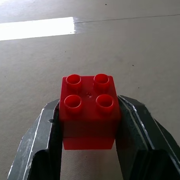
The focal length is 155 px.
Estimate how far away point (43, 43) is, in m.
0.196
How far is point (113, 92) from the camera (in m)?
0.085
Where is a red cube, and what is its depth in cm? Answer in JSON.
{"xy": [88, 106], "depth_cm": 7.7}
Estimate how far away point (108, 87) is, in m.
0.085
